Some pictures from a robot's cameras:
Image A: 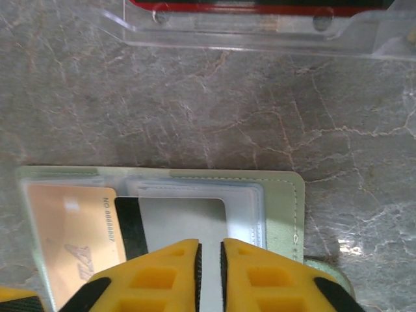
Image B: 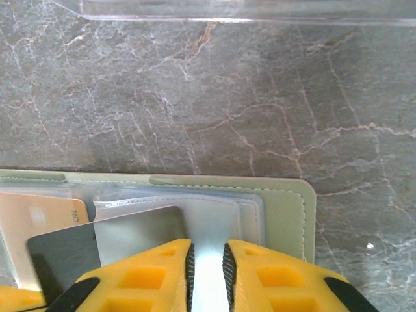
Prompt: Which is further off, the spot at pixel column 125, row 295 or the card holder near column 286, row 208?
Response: The card holder near column 286, row 208

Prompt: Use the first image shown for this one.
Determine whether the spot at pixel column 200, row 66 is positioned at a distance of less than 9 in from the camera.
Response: Yes

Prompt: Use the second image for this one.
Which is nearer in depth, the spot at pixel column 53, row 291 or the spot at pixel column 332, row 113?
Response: The spot at pixel column 332, row 113

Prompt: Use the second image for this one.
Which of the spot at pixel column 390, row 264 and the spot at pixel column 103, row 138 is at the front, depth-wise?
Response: The spot at pixel column 390, row 264

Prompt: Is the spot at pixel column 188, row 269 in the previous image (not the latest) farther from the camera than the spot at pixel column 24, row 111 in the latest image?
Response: No

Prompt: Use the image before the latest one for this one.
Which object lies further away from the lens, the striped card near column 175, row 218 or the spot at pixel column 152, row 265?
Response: The striped card near column 175, row 218

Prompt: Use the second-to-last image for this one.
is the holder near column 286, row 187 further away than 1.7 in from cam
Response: Yes

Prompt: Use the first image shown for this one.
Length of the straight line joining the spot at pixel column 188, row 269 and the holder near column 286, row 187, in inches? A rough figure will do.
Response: Approximately 2 in

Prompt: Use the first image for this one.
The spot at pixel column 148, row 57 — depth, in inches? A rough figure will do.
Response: Approximately 4 in

